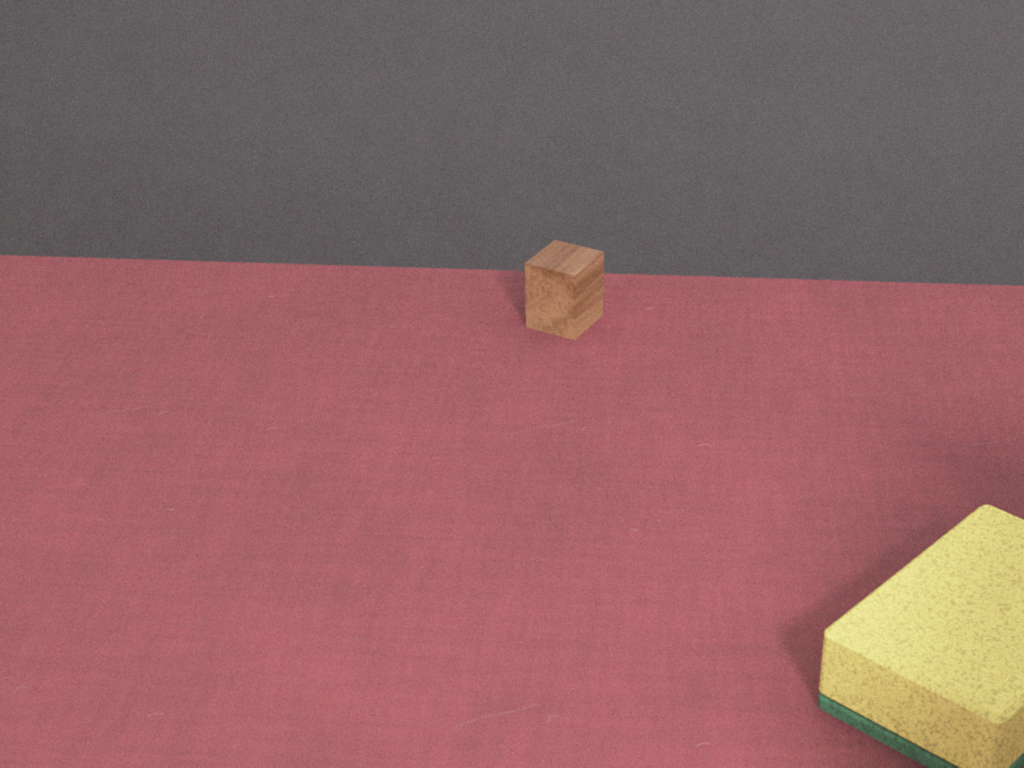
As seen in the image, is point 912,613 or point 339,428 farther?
point 339,428

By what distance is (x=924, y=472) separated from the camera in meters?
0.725

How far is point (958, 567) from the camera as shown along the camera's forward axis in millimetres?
611

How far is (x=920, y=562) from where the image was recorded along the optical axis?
614mm

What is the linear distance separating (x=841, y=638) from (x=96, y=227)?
0.751 meters

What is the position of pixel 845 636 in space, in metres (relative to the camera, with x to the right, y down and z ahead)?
(0.111, 0.084, 0.579)

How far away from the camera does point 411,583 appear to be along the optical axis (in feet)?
2.181

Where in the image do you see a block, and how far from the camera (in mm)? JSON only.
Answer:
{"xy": [564, 289], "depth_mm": 818}

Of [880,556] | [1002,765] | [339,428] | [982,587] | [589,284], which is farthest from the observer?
[589,284]

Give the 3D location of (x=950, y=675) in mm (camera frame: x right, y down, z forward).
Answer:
(141, 94, 561)

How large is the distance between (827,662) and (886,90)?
58.5cm

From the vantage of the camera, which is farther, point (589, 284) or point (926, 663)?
point (589, 284)

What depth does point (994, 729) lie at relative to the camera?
546 mm

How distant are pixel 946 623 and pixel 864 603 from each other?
28 millimetres

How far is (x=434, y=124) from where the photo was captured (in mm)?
1128

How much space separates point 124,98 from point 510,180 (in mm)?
258

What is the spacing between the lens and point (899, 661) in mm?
568

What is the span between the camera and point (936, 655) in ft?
1.871
